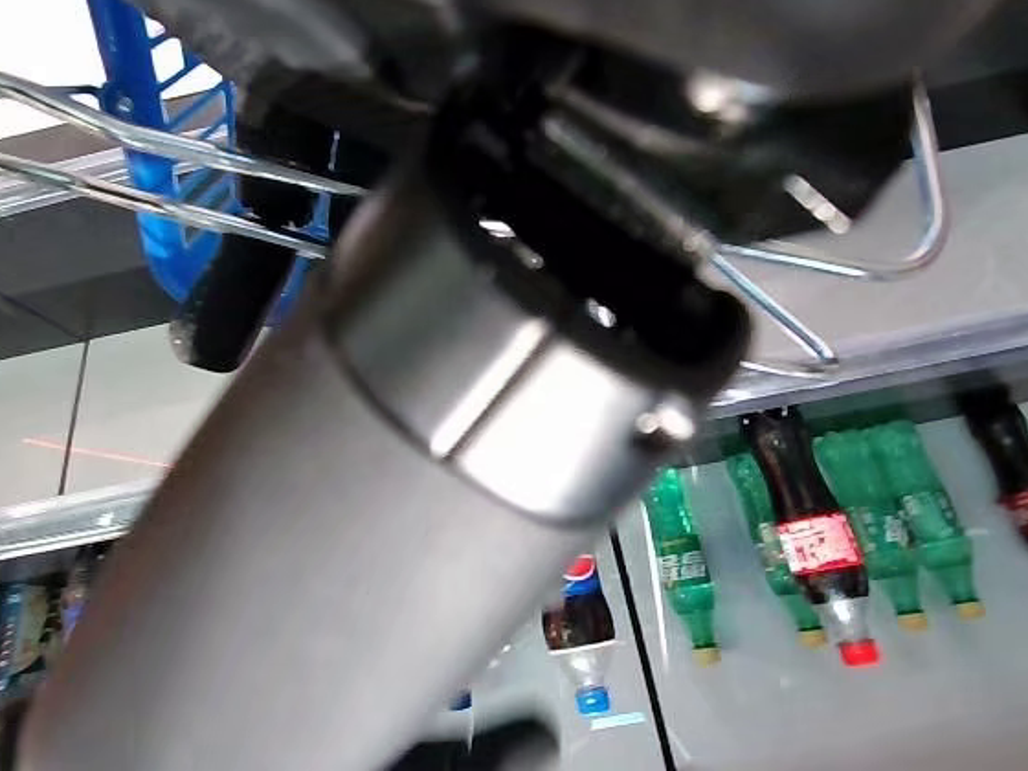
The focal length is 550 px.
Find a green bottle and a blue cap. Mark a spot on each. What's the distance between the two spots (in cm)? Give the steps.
Green bottle: at (683, 573), depth ≈ 64.1 cm
Blue cap: at (590, 698), depth ≈ 46.1 cm
Offset in the image plane ≈ 14.6 cm
Depth offset = 64.1 − 46.1 = 18.0 cm
Straight-line distance = √(offset in the image plane² + depth offset²) = √(14.6² + 18.0²) = 23.2 cm
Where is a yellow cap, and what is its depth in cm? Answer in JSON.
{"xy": [709, 656], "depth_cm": 62.5}
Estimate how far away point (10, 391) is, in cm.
91.2
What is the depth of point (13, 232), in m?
0.69
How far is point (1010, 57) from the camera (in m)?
0.69
